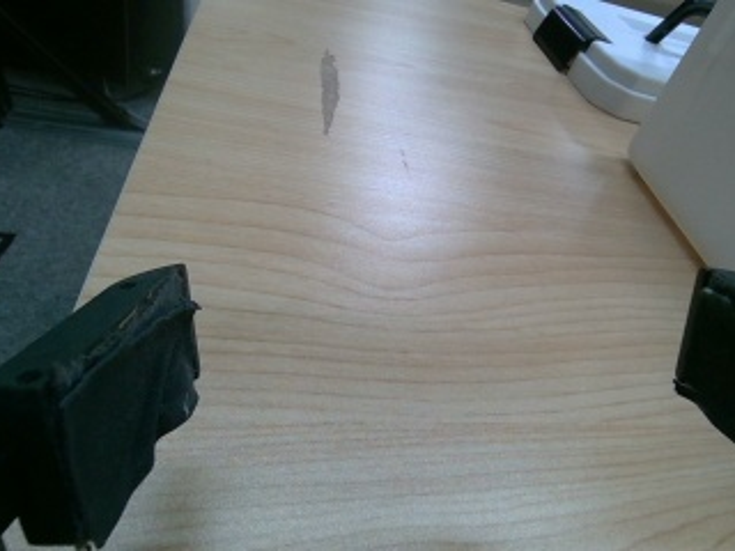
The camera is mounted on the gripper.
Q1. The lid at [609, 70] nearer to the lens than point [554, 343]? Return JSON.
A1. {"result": false}

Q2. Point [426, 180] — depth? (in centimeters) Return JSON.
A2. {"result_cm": 21.9}

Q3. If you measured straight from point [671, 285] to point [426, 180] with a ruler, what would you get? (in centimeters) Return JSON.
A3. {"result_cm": 11.5}

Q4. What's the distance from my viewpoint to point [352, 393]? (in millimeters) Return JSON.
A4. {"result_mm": 138}

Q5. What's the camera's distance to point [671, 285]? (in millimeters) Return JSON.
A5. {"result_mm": 208}

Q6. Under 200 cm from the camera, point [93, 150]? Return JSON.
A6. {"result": true}

